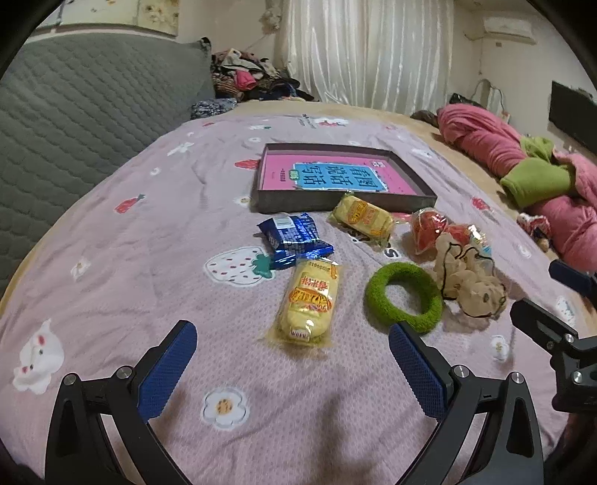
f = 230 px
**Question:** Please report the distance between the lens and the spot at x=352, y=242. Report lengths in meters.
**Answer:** Around 0.280 meters.

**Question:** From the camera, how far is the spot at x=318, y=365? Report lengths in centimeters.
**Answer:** 16.1 centimeters or so.

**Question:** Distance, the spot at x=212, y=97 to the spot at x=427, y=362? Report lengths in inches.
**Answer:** 71.6 inches

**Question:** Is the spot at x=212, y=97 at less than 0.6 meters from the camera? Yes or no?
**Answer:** No.

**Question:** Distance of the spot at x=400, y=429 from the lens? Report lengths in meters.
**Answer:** The spot at x=400, y=429 sits about 0.118 meters away.

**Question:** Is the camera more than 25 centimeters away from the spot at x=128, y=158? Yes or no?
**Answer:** Yes.

